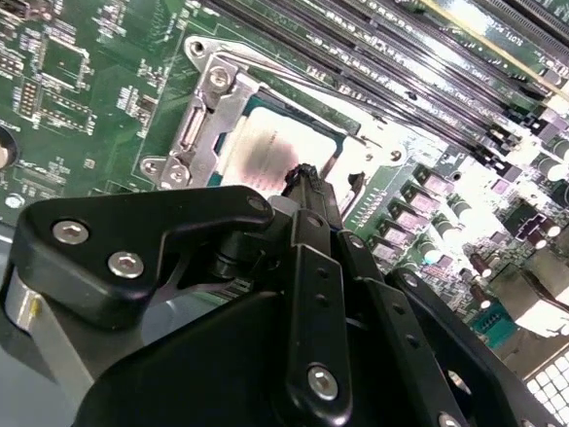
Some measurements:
1. Now find how far the chip at (265, 148) is from the surface at (258, 402).
11.5 centimetres.
2. Now find how far the surface at (361, 24) is from the surface at (167, 226).
10.8 centimetres.
3. Now find how far the surface at (302, 114) is from the surface at (401, 119).
4.2 centimetres.
4. Now find how far the surface at (233, 146) is from the surface at (209, 288).
7.3 centimetres.
5. Which is nearer to us in this shot, the surface at (302, 114) or the surface at (209, 288)?
The surface at (209, 288).
